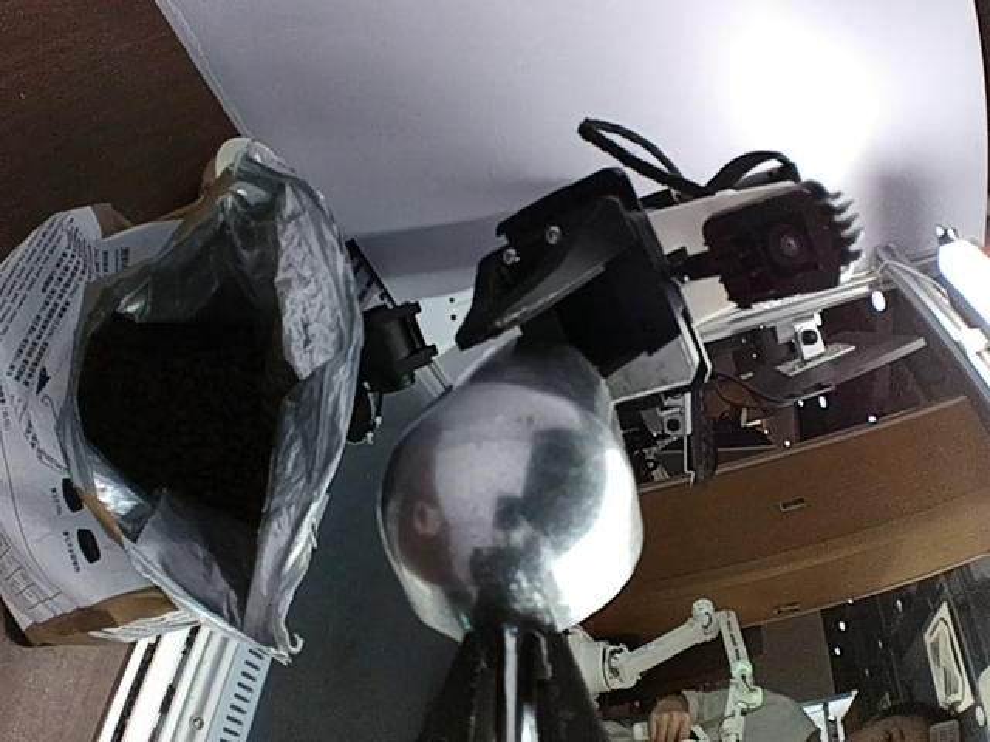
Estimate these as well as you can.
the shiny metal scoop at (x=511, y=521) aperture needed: 5.2cm
